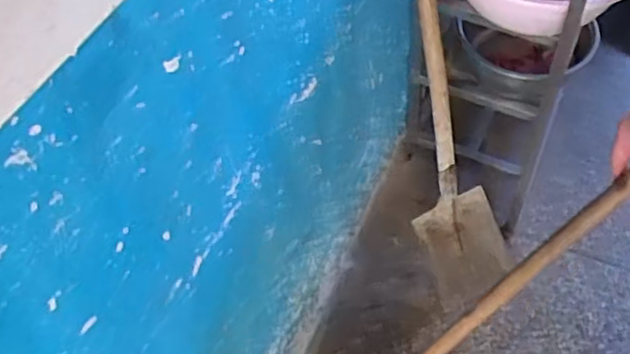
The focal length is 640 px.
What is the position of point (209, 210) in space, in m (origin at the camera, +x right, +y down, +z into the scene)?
(-0.105, 0.033, 0.720)

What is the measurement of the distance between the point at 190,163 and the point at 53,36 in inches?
8.98

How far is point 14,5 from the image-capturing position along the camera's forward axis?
0.403 meters

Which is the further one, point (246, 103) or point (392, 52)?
point (392, 52)

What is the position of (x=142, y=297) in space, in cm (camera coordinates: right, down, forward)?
(-15.2, 10.8, 65.6)

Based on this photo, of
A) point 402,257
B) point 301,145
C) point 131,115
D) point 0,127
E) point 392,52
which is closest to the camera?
point 0,127

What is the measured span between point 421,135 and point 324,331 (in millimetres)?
467

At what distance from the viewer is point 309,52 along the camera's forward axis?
0.827m

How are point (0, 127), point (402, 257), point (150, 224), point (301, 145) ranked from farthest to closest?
point (402, 257)
point (301, 145)
point (150, 224)
point (0, 127)

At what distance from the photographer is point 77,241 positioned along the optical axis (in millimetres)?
537

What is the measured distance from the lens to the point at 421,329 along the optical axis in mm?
1251

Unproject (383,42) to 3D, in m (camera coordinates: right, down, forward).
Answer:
(0.120, -0.235, 1.107)

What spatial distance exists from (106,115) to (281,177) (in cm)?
38.5

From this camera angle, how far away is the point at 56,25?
0.432 meters

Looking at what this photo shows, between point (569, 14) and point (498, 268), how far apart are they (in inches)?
23.56

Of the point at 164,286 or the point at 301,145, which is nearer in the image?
the point at 164,286

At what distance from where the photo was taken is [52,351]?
1.841 feet

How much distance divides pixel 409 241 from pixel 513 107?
0.367m

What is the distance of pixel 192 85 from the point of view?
23.68 inches

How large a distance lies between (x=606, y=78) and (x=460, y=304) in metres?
0.715

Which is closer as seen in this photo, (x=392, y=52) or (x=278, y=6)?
(x=278, y=6)

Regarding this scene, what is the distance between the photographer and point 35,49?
426 millimetres

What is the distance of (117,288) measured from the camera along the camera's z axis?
0.611 m
